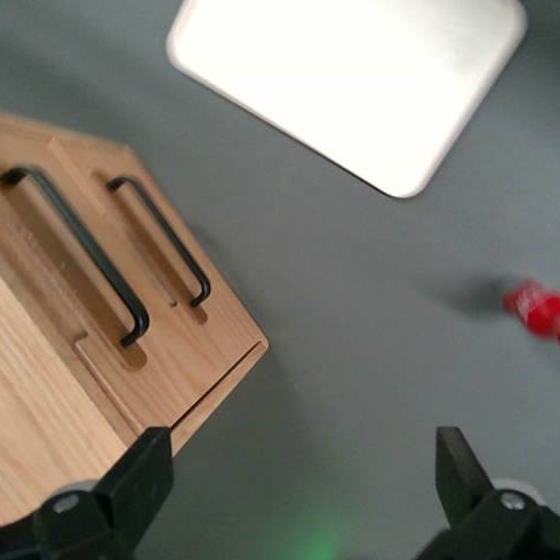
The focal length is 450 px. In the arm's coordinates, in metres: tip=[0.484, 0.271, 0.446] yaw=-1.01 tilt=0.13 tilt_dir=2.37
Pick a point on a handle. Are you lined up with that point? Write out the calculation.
Handle: pixel (12, 177)
Where the gripper would land: (364, 265)
Offset right in the picture: about -0.266 m
Offset up in the picture: about 0.109 m
Picture right, in the arm's axes = (cos(yaw), sin(yaw)) = (cos(-1.01), sin(-1.01)) = (0.532, -0.847)
Picture up, in the arm's axes = (-sin(yaw), cos(yaw)) = (0.847, 0.532)
Move = offset right * picture right + offset up * picture up = -0.266 * (0.532, -0.847) + 0.109 * (0.847, 0.532) = (-0.049, 0.283) m
New position = tip + move = (0.484, 0.271) + (-0.049, 0.283) = (0.435, 0.554) m
Length of the move = sqrt((-0.049)^2 + 0.283^2) = 0.287 m
Lined up (within 0.02 m)? 0.287 >= 0.02, so no
